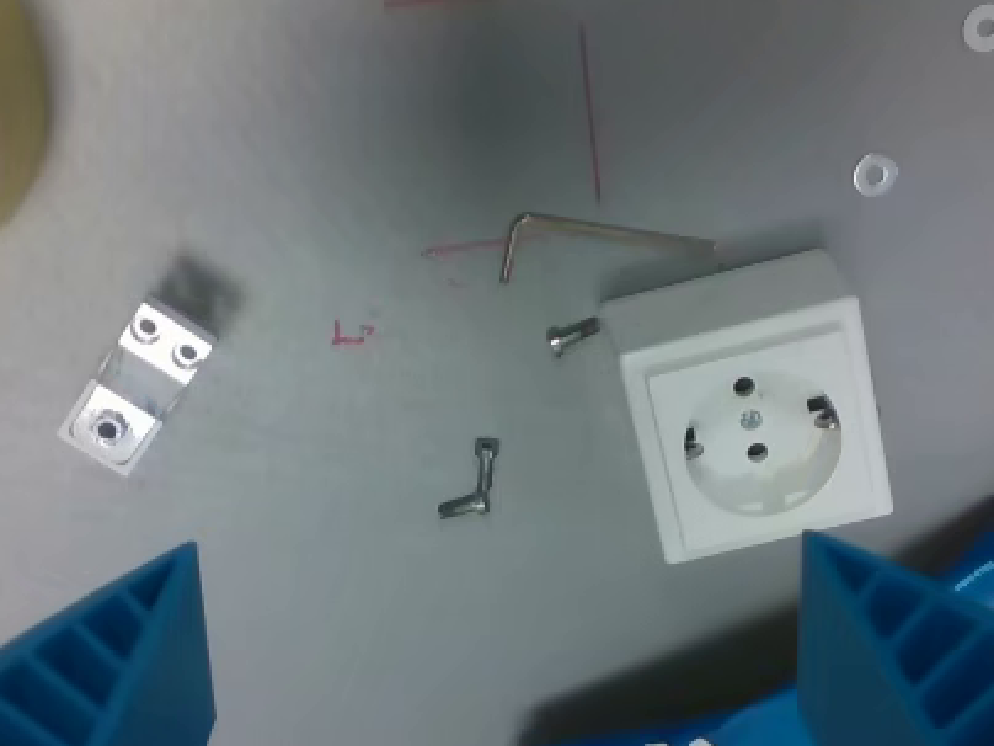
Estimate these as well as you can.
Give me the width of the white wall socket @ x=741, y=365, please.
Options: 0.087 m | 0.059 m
0.059 m
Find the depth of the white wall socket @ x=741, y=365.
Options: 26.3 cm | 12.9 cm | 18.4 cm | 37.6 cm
37.6 cm
